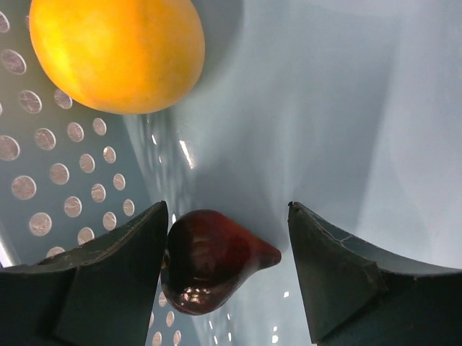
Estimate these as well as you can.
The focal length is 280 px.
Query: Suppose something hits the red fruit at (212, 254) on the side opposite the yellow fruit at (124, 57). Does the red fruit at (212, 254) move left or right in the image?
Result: left
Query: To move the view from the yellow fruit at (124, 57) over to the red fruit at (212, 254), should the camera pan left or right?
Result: right
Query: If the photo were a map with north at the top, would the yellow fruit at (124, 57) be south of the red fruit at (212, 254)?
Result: no
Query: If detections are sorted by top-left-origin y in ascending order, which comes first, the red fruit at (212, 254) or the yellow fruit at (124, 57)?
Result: the yellow fruit
